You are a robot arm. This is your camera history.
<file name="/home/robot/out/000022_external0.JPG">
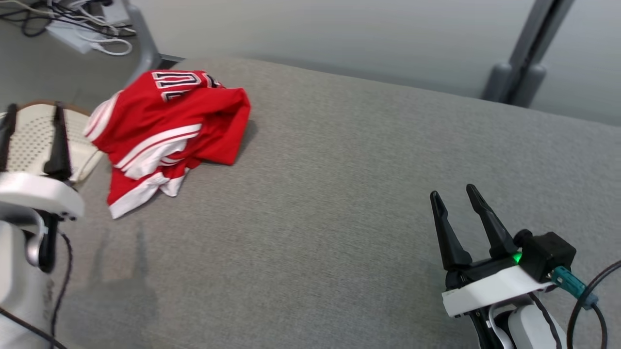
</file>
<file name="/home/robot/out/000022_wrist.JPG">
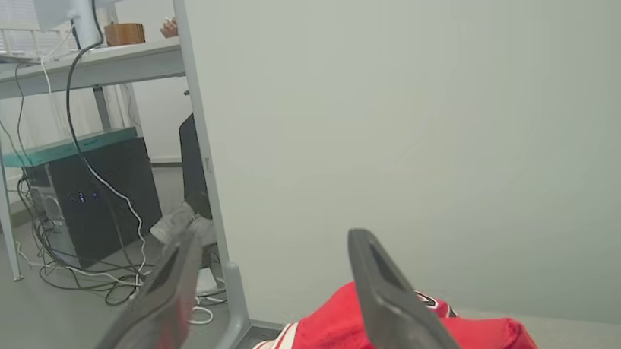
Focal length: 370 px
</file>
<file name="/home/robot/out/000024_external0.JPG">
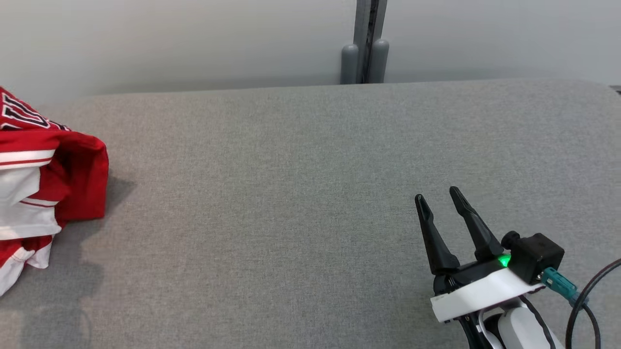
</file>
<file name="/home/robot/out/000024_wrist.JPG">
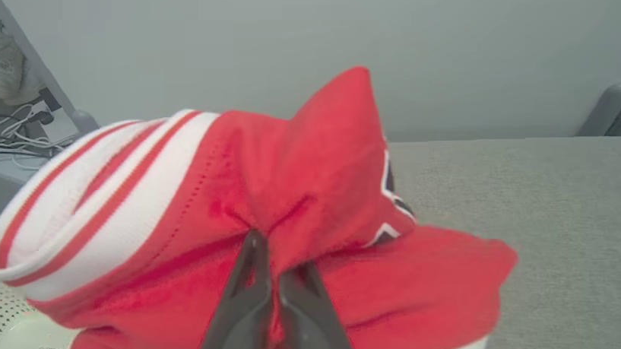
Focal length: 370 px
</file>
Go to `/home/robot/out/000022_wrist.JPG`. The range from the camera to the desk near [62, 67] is 0.85 metres.
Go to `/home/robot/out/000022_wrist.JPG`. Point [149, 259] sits 1.35 metres from the camera.
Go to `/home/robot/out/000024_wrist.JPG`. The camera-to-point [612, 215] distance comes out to 0.33 metres.
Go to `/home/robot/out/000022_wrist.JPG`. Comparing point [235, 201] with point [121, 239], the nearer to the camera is point [235, 201].
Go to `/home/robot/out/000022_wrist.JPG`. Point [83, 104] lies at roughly 1.79 metres from the camera.
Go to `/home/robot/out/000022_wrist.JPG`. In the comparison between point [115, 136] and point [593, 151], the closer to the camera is point [593, 151].
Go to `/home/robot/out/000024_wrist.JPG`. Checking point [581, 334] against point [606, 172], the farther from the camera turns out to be point [606, 172].
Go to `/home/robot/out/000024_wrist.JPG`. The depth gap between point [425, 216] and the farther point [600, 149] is 0.06 metres.
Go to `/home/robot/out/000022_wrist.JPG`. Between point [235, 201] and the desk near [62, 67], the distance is 0.53 metres.
